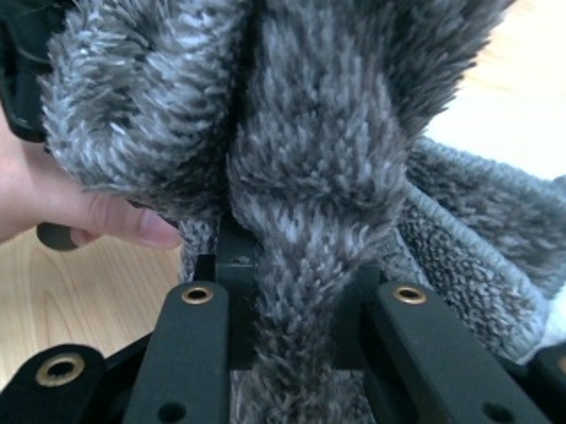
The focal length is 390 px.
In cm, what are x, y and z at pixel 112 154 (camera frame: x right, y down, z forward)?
(-3.3, -1.1, 7.1)

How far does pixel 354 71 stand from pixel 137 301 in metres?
0.204

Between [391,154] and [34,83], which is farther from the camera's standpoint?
[34,83]

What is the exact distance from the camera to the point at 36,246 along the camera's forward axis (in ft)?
0.827

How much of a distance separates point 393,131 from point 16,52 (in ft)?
0.321

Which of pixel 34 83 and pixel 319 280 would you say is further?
pixel 34 83

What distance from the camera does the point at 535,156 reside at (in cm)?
25.5

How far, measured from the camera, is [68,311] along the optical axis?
225 millimetres

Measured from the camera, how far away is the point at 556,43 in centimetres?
30.9

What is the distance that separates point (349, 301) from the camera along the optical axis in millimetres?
78

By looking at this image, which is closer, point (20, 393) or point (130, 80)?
point (20, 393)

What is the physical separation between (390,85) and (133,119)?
0.155ft

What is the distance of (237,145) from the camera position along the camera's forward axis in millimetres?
73

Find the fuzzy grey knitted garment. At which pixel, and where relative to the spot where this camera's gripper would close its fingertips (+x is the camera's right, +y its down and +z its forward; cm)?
(317,177), offset (0.7, -1.3, -4.3)

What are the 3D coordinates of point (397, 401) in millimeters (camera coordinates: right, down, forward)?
(19, 32, 66)

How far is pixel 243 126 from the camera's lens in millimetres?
71

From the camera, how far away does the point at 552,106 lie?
0.903ft
